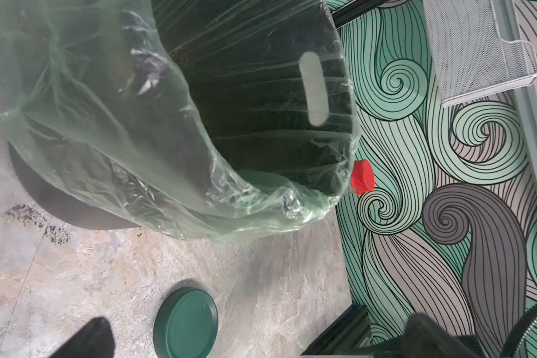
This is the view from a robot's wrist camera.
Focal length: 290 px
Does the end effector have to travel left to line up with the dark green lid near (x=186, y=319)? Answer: yes
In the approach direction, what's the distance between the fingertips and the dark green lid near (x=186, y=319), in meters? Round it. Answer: 0.17 m from the fingertips.
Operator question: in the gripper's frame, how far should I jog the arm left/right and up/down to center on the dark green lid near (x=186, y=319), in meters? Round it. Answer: You'd move 0.09 m left and 0.23 m down.
